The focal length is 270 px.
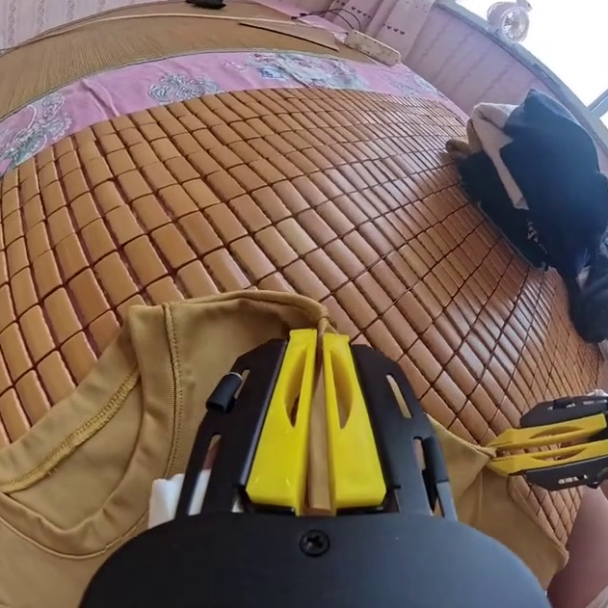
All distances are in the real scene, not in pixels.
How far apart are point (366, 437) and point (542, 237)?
455mm

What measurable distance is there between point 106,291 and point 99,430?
3.64 inches

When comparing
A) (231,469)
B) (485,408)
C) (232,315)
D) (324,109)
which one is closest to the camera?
(231,469)

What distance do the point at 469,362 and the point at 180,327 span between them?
263 mm

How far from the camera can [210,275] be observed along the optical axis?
19.4cm

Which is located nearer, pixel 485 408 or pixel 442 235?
pixel 485 408

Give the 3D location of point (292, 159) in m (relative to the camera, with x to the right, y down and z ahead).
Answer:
(-0.015, -0.160, 0.281)

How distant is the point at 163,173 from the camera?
0.221 m

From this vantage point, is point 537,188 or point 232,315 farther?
point 537,188

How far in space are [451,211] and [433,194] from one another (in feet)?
0.121

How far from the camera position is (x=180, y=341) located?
16.2 centimetres

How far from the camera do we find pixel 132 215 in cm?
19.5

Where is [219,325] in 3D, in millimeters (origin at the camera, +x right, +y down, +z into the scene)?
(-57, 13, 177)

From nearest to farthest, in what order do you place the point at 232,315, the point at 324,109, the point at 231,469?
1. the point at 231,469
2. the point at 232,315
3. the point at 324,109

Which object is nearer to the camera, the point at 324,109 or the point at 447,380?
the point at 447,380

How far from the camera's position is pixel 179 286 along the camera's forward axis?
7.20 inches

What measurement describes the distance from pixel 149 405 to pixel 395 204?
0.316m

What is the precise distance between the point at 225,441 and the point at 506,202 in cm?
48.3

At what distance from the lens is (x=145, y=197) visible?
205 millimetres

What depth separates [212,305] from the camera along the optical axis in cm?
17.5

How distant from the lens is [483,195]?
14.59 inches

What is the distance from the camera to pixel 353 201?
0.920 feet

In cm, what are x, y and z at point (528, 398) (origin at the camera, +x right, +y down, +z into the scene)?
(27.7, 11.1, 25.0)
